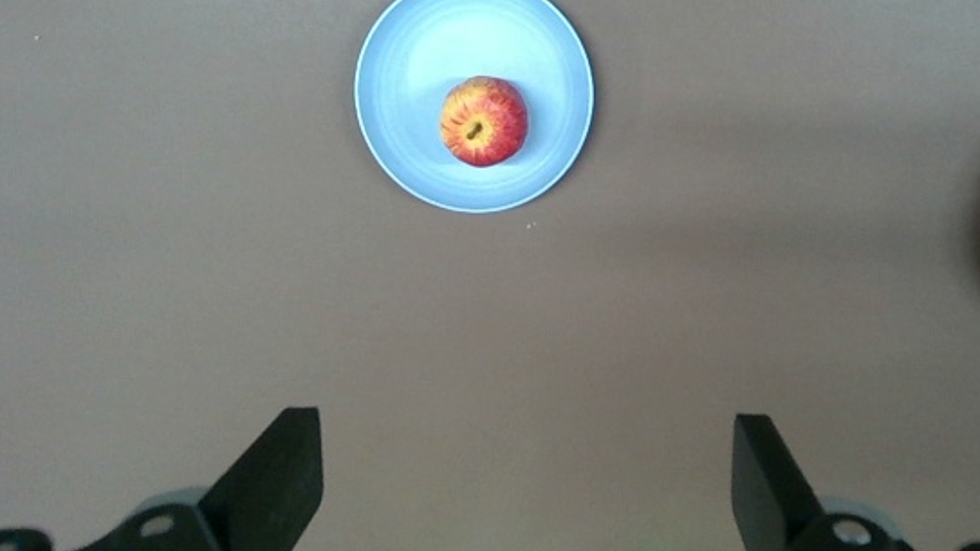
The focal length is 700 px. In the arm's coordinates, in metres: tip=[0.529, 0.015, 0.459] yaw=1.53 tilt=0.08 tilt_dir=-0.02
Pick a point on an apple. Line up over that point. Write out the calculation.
Apple: pixel (482, 121)
Where the gripper would land: (559, 174)
Error right in the image ~ -0.059 m
Error up in the image ~ 0.049 m
Image right, in the arm's axes = (cos(yaw), sin(yaw)) = (cos(1.53), sin(1.53)) = (0.041, 0.999)
Image up, in the arm's axes = (-sin(yaw), cos(yaw)) = (-0.999, 0.041)
Move = error right * image right + error up * image up = -0.059 * (0.041, 0.999) + 0.049 * (-0.999, 0.041) = (-0.051, -0.057) m
Goal = tip + move = (0.529, 0.015) + (-0.051, -0.057) = (0.478, -0.042) m
Length of the move = sqrt((-0.051)**2 + (-0.057)**2) = 0.076 m
Lined up before moving (within 0.02 m)? 0.076 >= 0.02, so no
